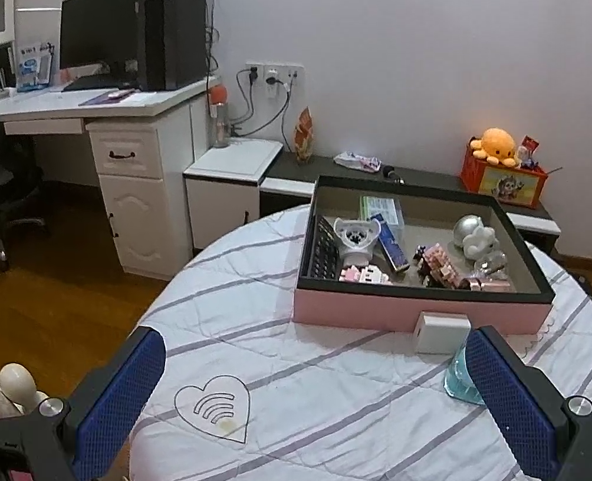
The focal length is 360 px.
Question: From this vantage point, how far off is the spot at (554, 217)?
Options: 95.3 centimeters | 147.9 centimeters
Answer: 147.9 centimeters

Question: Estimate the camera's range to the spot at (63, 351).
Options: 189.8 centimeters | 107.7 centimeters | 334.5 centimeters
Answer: 107.7 centimeters

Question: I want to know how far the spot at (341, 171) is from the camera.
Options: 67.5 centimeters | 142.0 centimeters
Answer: 142.0 centimeters

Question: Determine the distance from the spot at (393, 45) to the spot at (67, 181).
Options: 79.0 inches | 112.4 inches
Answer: 79.0 inches

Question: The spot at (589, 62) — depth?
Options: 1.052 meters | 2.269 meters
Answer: 1.052 meters

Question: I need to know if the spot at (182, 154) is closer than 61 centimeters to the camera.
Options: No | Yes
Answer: No

